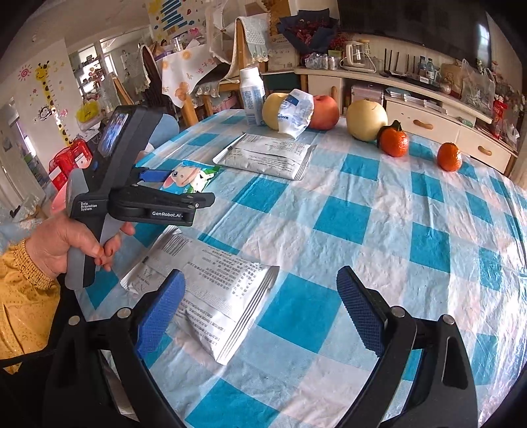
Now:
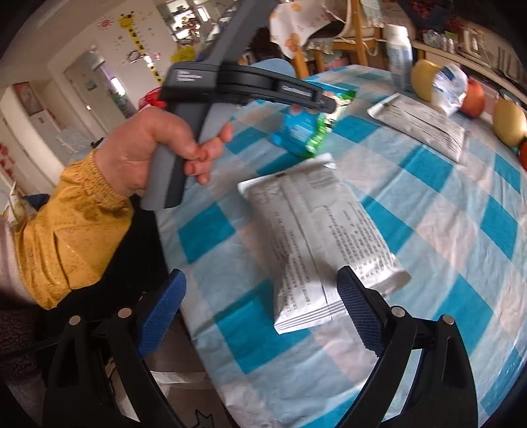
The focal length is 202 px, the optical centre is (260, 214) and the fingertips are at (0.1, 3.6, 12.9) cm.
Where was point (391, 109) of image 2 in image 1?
[233, 151]
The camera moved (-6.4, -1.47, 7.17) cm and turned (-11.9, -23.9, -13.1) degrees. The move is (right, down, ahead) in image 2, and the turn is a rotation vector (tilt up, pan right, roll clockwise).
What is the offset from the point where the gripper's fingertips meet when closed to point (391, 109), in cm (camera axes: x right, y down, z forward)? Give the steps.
Same point in image 1: (233, 151)
Lens distortion: too large to triangulate
Depth by eye ≈ 20.0 cm
Right of the camera ≈ 17.5 cm
Down from the camera ≈ -14.1 cm
Offset = (right, down, depth) - fingertips = (17.5, -14.1, 20.0) - (0.1, 3.6, 12.9) = (17.4, -17.7, 7.1) cm
If I closed now, would that point be between the fingertips? no
